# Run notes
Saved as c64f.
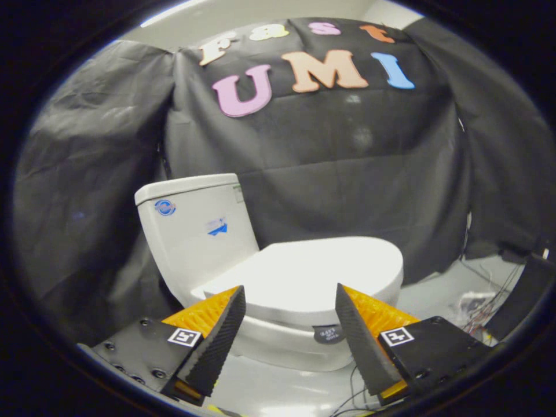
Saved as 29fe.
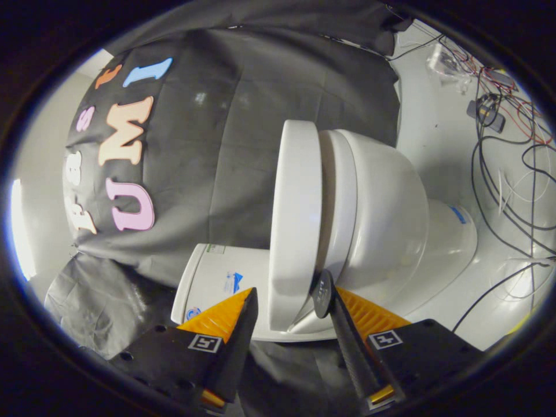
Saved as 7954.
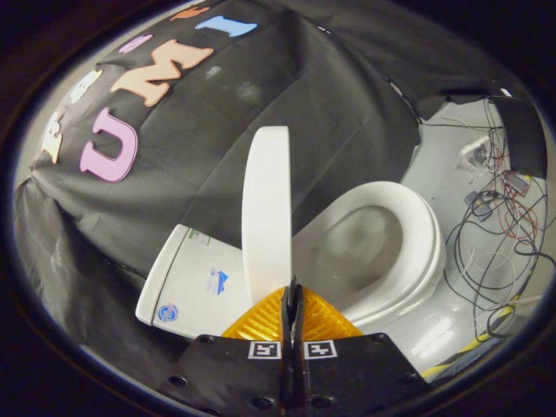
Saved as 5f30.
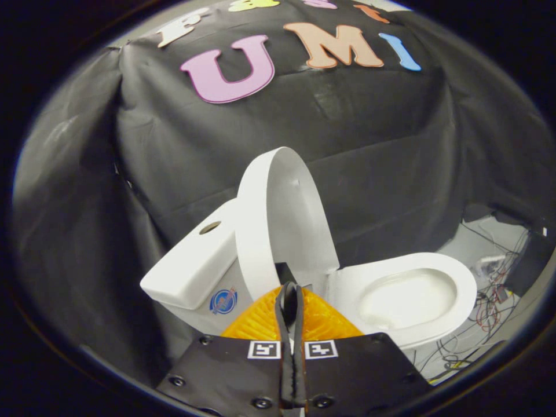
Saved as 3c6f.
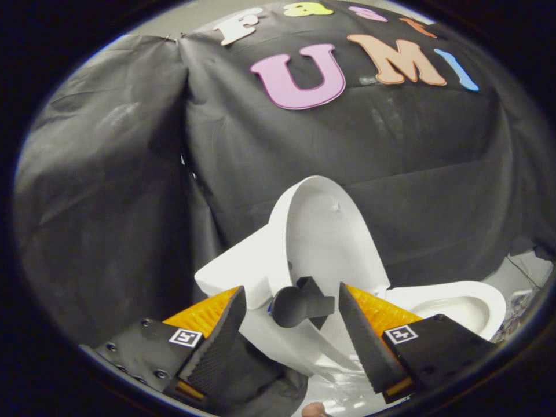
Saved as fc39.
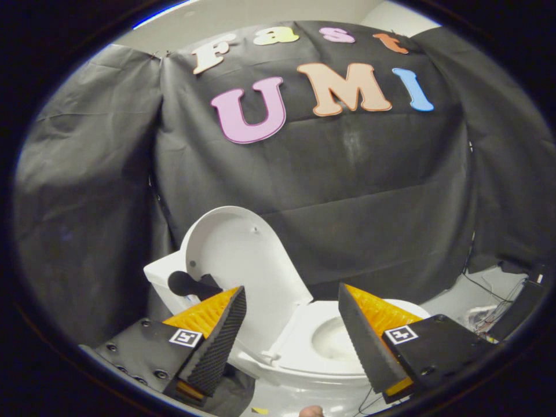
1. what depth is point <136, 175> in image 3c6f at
388 millimetres.
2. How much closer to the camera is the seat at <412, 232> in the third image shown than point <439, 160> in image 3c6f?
241 millimetres.
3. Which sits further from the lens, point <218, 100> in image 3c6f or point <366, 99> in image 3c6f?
Point <218, 100> in image 3c6f.
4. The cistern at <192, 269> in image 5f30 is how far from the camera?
204 millimetres.
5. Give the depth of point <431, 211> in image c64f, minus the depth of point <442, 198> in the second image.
285 millimetres.
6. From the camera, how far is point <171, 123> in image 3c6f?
531 millimetres.
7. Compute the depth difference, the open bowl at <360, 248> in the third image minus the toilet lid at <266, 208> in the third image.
289 millimetres.
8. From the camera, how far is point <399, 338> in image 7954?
350 millimetres.
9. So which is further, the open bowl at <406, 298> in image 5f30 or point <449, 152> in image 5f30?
Point <449, 152> in image 5f30.
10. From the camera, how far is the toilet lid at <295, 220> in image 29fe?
130 millimetres.
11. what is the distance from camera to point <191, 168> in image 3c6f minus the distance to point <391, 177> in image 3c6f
131 millimetres.
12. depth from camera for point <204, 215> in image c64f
492 millimetres.
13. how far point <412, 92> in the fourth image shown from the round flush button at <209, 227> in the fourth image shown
927 millimetres.
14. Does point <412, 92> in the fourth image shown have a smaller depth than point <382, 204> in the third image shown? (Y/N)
N.
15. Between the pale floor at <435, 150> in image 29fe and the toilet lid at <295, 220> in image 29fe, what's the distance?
559 millimetres.
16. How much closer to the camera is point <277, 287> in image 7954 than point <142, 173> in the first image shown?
545 millimetres.
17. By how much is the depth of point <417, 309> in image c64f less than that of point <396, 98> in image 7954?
179 millimetres.
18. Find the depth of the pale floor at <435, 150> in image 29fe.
390 millimetres.
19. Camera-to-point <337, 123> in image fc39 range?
623 millimetres.
